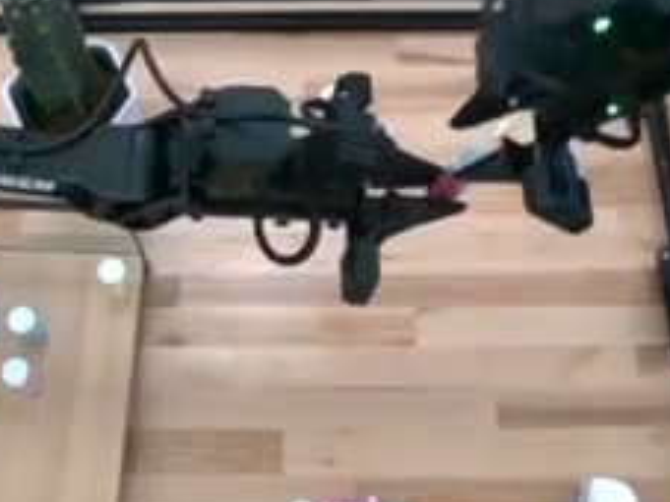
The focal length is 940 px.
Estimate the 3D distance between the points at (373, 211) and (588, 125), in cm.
17.1
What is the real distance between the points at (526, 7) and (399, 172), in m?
0.166
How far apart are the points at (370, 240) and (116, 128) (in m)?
0.209
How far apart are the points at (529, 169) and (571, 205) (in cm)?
3.4
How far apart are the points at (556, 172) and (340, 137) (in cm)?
15.2
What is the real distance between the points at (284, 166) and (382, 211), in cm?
8.1
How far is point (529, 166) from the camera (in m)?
0.610
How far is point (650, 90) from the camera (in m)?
0.594
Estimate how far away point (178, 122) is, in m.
0.723
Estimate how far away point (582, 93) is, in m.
0.604
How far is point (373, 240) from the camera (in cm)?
68.8
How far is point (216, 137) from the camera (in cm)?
64.2
